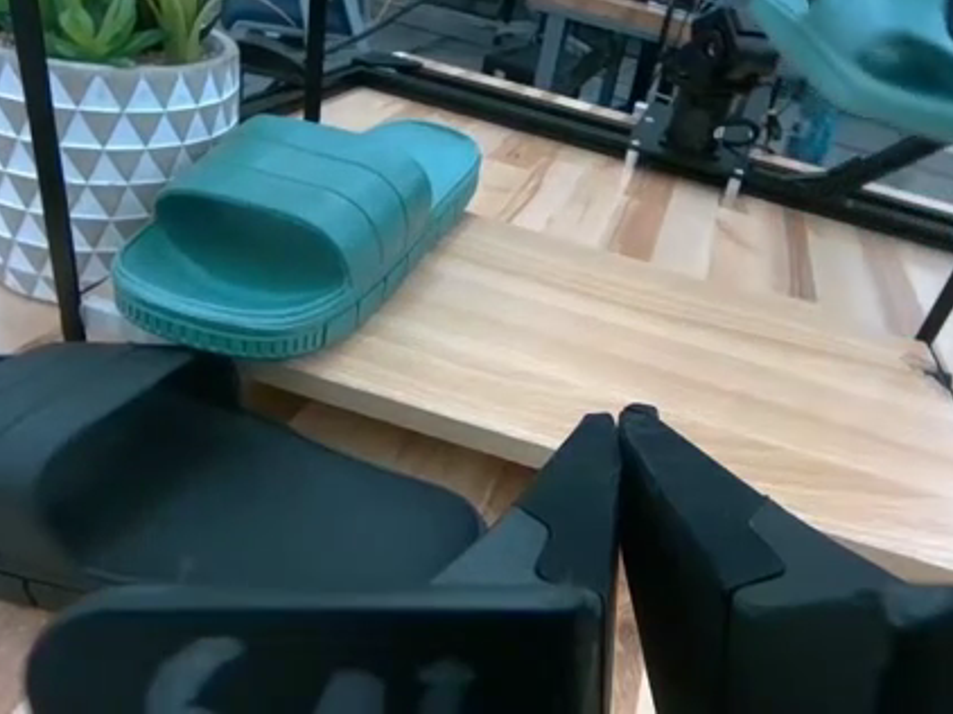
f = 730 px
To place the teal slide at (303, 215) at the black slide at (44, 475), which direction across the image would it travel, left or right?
Left

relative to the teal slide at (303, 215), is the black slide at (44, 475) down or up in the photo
Down

